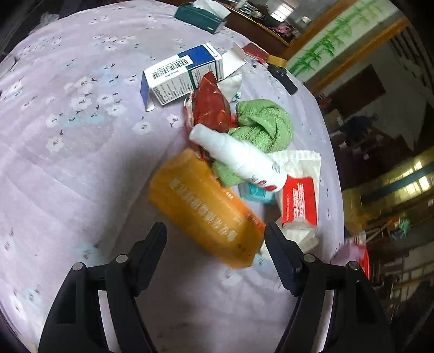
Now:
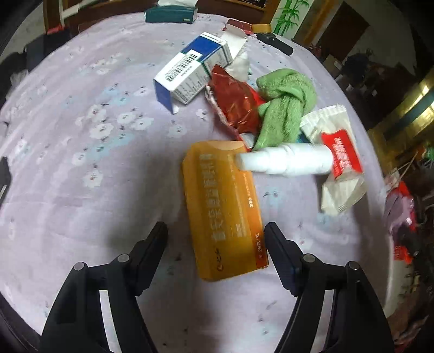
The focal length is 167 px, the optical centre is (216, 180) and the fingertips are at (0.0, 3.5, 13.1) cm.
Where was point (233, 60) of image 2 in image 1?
[224, 79]
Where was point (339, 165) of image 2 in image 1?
[292, 212]
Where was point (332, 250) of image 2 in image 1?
[263, 296]
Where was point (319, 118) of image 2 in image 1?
[288, 159]
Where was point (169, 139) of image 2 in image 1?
[132, 133]
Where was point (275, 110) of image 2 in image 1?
[240, 137]
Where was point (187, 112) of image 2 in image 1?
[159, 113]
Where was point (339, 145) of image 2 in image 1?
[299, 192]
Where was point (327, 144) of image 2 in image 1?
[287, 188]
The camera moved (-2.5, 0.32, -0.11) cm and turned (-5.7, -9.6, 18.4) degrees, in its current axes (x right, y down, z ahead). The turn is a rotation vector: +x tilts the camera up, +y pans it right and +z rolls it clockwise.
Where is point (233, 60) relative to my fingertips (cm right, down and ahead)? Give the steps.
Match in image 1: (224, 79)
Lens distortion: too large to triangulate
Estimated depth ≈ 15.5 cm
Right of the camera ≈ 2.0 cm
Down from the camera ≈ -13.7 cm
From the fingertips = (right, down, depth) − fingertips = (2.0, -13.7, 15.5) − (0.0, 3.5, 13.1) = (2.0, -17.2, 2.4) cm
Between the fingers? no
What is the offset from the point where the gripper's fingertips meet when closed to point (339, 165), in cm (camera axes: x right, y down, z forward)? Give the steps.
Match in image 1: (292, 212)
Lens distortion: too large to triangulate
Estimated depth ≈ 14.0 cm
Right of the camera ≈ 12.9 cm
Down from the camera ≈ -1.6 cm
From the fingertips = (right, down, depth) − fingertips = (12.9, -1.6, 14.0) − (0.0, 3.5, 13.1) = (12.9, -5.1, 0.9) cm
Between the fingers? no
